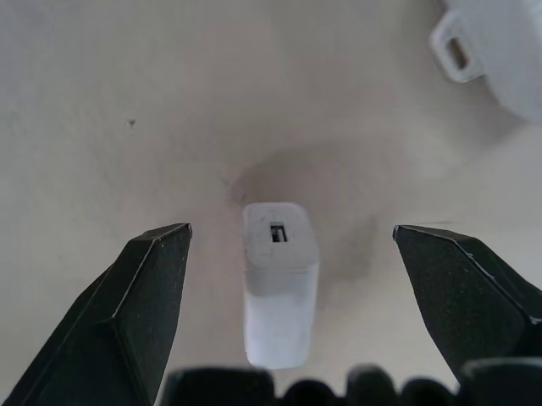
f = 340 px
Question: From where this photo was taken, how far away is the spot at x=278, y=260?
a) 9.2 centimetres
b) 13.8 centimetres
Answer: a) 9.2 centimetres

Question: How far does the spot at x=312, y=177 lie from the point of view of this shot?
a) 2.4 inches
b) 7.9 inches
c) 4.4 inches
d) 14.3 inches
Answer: c) 4.4 inches

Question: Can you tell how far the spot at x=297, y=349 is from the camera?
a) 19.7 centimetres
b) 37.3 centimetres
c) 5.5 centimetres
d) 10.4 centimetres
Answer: d) 10.4 centimetres

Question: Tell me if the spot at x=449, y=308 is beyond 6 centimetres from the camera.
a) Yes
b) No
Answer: a) Yes

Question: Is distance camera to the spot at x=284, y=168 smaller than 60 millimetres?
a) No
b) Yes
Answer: a) No

